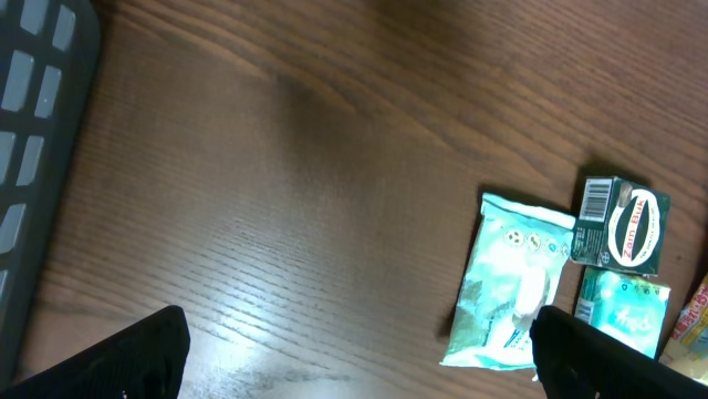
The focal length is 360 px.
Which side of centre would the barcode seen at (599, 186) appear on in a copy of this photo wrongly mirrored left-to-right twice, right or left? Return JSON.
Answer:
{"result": "right"}
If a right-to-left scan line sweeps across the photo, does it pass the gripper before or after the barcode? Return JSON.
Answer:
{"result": "after"}
